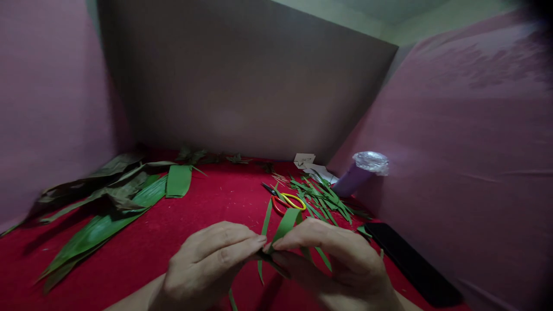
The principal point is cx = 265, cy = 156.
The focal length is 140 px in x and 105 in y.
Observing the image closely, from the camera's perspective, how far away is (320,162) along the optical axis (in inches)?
26.85

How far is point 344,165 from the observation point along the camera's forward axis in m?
0.56

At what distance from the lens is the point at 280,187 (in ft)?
1.52

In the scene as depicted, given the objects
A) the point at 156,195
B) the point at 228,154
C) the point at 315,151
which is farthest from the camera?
the point at 315,151

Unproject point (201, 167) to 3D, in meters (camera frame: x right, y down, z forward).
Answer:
(-0.232, 0.055, 0.493)

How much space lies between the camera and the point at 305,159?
683 mm

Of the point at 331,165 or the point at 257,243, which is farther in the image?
the point at 331,165

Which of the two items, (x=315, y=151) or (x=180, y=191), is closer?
(x=180, y=191)

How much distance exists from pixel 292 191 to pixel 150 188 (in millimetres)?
408

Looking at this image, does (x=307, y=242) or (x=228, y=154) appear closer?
(x=307, y=242)

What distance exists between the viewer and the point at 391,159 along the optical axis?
1.344 feet

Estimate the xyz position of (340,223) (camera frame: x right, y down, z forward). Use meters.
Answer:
(0.205, 0.243, 0.367)

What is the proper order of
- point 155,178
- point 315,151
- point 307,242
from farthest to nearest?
1. point 315,151
2. point 155,178
3. point 307,242

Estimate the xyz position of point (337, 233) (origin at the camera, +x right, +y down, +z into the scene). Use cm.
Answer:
(5.9, 8.5, 11.1)

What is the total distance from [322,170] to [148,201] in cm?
62.5

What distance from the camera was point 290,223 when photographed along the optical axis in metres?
0.14

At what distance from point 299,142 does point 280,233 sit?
57.4 cm

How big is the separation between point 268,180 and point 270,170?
7.3 cm

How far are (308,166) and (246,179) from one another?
328mm

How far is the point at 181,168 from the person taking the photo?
1.426ft

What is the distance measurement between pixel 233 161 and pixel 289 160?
28.3cm

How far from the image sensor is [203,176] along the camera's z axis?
438 millimetres

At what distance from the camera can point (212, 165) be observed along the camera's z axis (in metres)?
0.51
